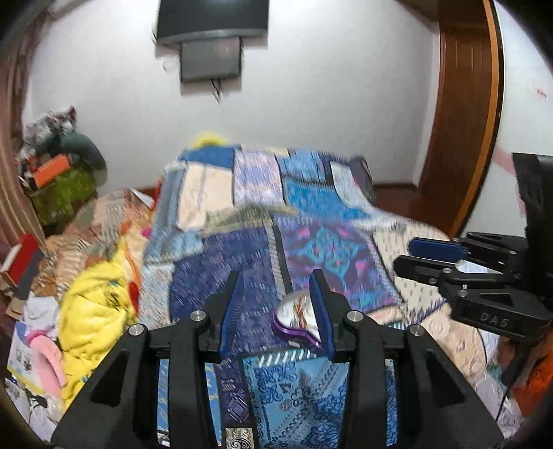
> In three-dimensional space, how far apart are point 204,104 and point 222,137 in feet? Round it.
1 ft.
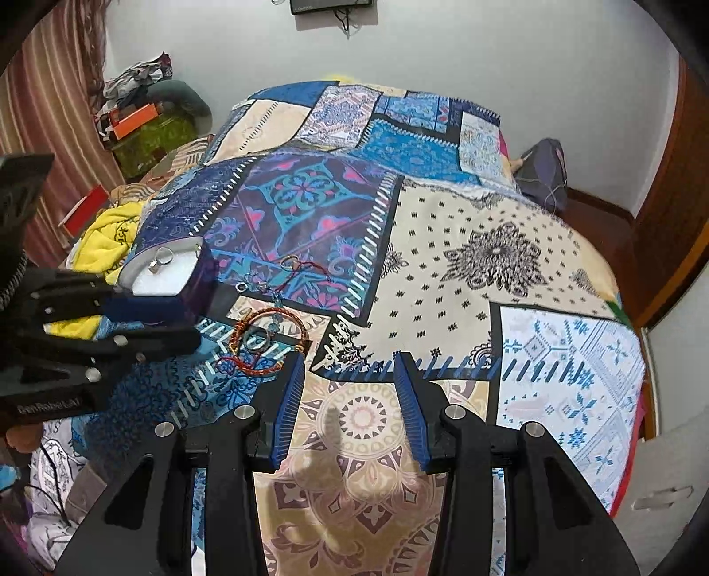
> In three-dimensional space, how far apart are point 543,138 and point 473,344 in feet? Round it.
5 ft.
